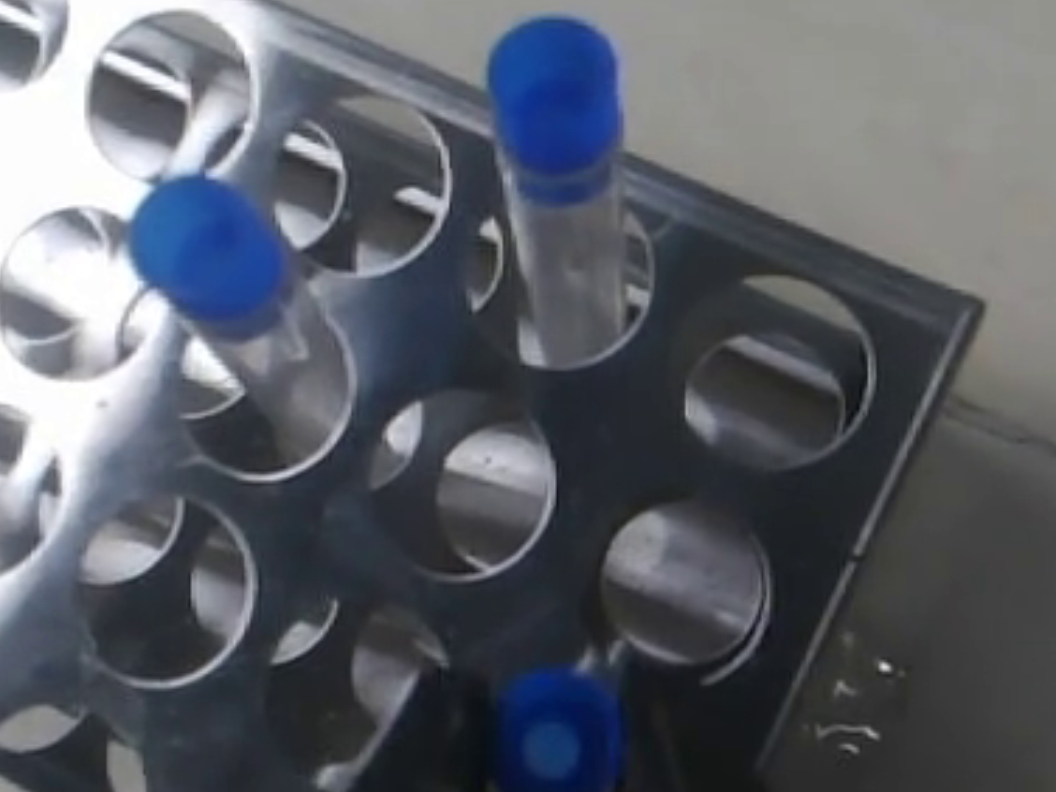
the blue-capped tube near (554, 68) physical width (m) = 0.01
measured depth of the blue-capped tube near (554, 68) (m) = 0.12
